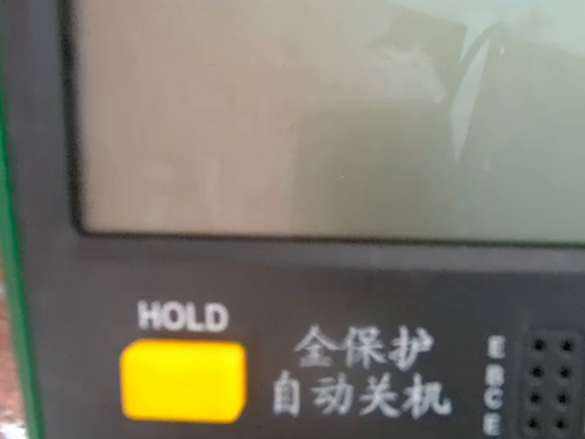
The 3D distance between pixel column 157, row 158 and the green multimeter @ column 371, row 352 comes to 3 centimeters.
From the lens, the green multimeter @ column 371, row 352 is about 7 centimeters away.
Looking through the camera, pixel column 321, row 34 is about 7 centimeters away.
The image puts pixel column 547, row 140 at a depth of 7 centimeters.
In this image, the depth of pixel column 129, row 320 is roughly 7 centimeters.
